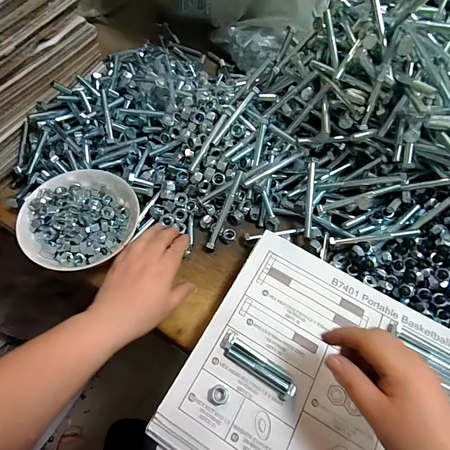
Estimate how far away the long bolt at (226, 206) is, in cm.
40.9
